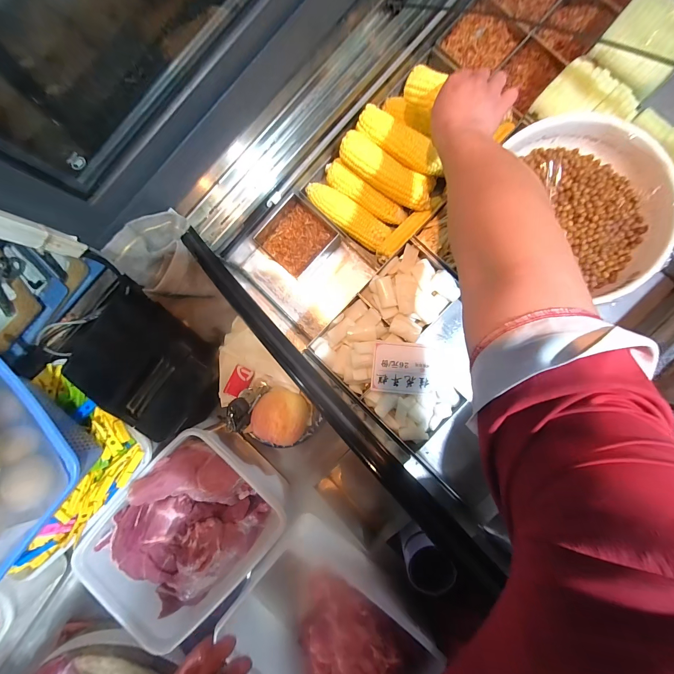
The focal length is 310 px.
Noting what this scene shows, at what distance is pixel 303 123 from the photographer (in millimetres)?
526

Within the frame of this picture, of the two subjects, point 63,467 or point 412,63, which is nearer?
point 63,467

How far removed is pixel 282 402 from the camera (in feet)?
1.474

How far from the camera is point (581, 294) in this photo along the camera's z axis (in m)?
0.216

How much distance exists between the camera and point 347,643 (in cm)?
48.2

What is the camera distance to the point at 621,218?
42.7cm

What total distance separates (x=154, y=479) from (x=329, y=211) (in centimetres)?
54.5

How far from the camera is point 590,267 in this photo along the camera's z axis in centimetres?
42.5

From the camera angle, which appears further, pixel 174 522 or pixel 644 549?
pixel 174 522

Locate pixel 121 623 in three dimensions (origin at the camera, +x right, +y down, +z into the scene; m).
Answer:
(-0.336, 0.447, 0.481)

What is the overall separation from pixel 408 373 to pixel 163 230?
1.416 ft

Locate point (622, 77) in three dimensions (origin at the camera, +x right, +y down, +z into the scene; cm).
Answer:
(42.1, -38.4, 45.5)

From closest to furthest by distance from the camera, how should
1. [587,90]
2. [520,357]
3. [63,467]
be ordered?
[520,357] < [63,467] < [587,90]

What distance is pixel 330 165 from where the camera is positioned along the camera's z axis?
0.602m

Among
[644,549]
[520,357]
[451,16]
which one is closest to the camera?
[644,549]

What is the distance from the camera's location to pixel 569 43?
0.571m

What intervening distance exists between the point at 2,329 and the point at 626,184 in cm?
93.1

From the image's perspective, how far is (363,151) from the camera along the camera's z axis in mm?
541

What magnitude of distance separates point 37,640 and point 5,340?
2.024ft

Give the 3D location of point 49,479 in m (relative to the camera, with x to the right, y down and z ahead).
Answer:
(-0.340, 0.169, 0.364)

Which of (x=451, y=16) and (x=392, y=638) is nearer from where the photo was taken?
(x=392, y=638)

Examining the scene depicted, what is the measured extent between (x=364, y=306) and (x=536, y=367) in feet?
1.087

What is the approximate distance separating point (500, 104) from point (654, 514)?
475mm
